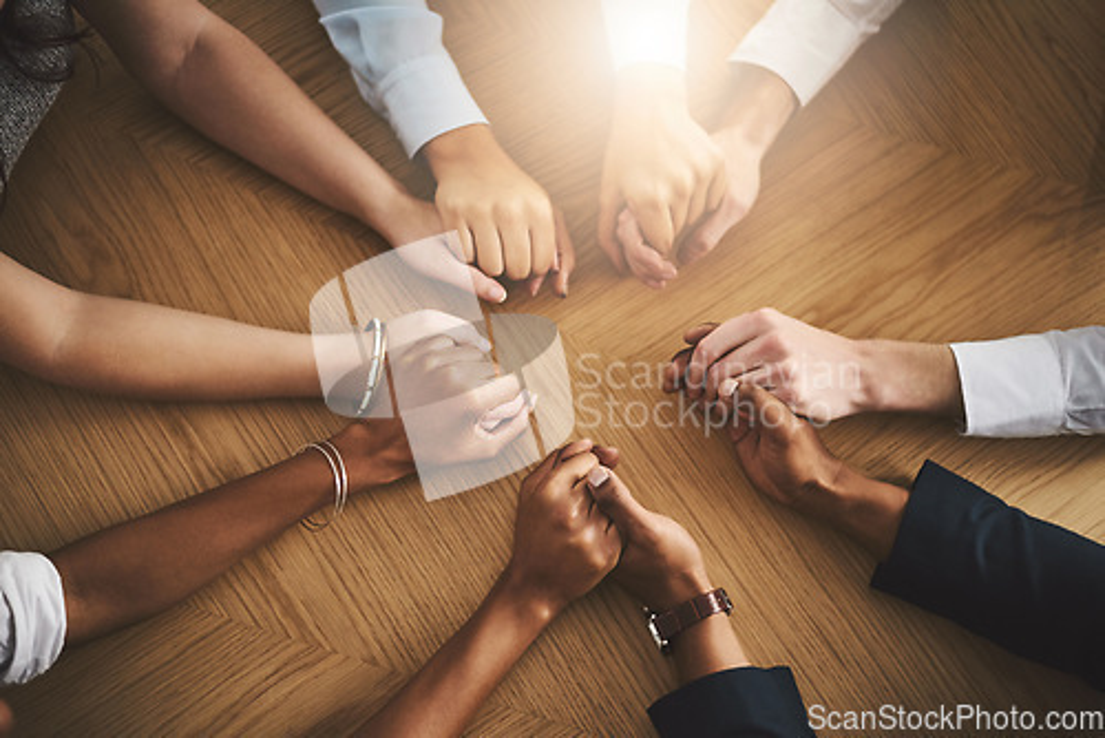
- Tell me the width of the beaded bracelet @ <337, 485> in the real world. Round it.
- About 6 centimetres.
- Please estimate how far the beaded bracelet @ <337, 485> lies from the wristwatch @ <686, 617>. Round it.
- About 28 centimetres.
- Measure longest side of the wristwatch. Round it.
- About 6 centimetres.
